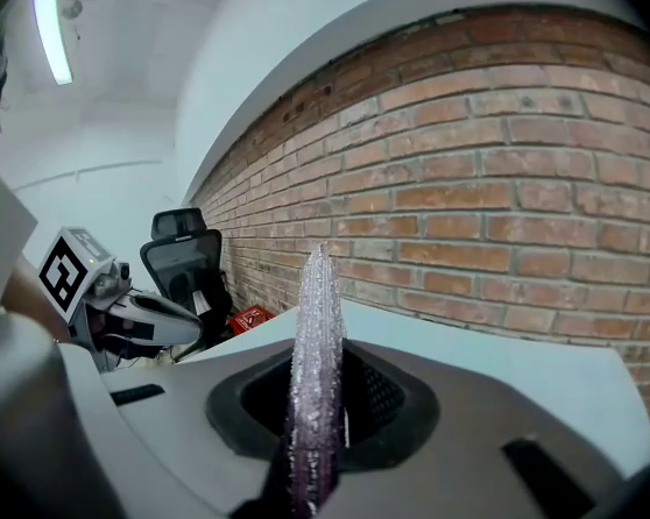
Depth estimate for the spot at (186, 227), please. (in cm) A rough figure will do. 87 cm
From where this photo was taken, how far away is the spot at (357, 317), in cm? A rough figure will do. 42 cm
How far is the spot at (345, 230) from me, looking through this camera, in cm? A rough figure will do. 47 cm
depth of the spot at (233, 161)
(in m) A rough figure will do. 0.84 m
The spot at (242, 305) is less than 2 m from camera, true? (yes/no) Yes
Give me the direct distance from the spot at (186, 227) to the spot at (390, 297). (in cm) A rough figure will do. 110 cm
